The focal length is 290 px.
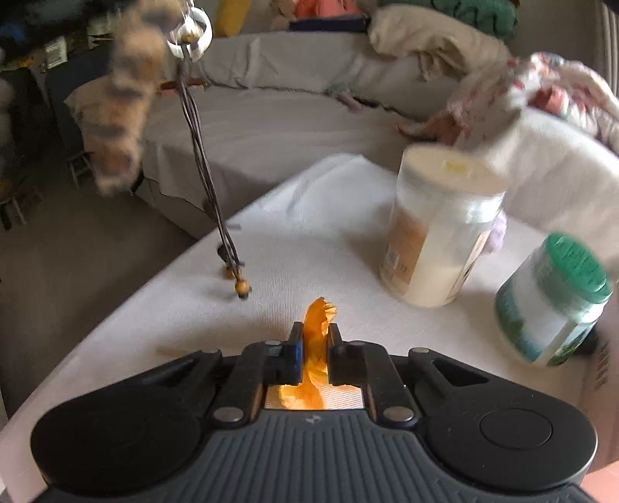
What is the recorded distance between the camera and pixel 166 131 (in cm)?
76.0

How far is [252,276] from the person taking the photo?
23.2 cm

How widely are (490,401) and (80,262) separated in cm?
137.9

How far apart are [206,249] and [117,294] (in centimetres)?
85.4

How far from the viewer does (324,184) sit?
0.340m

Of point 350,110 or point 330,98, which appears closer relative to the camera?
point 350,110

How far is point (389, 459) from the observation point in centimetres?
4.2

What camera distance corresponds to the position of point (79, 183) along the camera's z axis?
145.3 centimetres

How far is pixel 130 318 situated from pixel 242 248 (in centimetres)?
11.7

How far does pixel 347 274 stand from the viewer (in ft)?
0.777

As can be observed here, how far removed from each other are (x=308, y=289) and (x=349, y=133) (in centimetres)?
53.8

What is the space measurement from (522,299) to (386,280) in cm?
10.9

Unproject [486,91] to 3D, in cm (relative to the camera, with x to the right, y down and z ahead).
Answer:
(32.8, -31.9, 40.1)

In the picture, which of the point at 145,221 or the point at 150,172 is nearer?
the point at 150,172

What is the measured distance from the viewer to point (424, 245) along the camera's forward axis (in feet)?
0.592

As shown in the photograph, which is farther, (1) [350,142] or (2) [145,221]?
(2) [145,221]

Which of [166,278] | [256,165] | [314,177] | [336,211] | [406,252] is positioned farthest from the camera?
[256,165]

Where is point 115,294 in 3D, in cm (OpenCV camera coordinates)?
(-70.1, 12.0, 85.0)

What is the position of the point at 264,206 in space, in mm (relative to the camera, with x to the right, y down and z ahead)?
(-53, -59, 304)

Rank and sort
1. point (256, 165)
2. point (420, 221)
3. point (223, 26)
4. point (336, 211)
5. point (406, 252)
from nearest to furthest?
point (420, 221)
point (406, 252)
point (336, 211)
point (256, 165)
point (223, 26)

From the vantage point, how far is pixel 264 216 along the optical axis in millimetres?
290

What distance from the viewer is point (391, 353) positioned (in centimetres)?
18.5

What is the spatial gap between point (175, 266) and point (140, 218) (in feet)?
3.800
